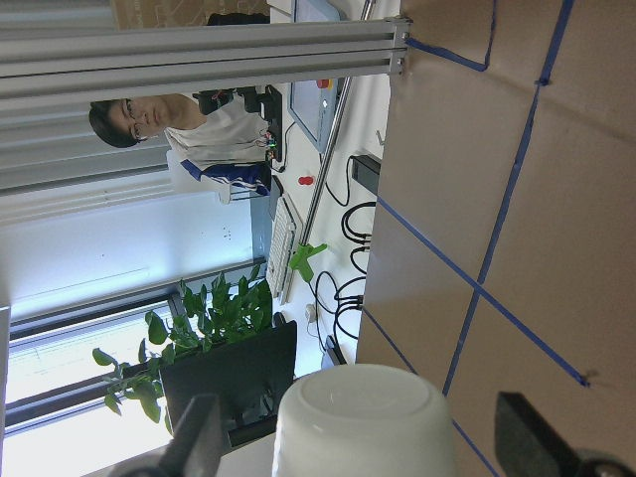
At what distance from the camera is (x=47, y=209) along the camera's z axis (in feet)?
10.811

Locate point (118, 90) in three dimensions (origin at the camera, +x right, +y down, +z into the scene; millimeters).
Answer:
(-202, -149, 464)

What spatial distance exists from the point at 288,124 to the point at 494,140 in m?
0.779

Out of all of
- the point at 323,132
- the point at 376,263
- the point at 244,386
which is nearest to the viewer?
the point at 376,263

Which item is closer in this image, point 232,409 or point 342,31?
point 342,31

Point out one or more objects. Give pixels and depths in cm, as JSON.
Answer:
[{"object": "cup", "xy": [362, 422], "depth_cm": 13.3}]

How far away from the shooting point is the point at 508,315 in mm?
540

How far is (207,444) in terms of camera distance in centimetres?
13.1

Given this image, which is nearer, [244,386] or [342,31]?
[342,31]

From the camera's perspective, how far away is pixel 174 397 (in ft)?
3.322

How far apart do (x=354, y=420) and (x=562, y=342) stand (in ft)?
1.390

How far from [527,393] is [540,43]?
0.382 m

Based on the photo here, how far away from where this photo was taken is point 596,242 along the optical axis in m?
0.419

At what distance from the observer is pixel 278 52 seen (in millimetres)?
514

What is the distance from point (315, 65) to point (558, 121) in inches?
10.69

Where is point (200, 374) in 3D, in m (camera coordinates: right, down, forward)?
(-0.261, 0.296, 1.009)

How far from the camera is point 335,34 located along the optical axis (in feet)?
1.760

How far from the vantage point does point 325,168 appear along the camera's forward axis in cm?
93.3
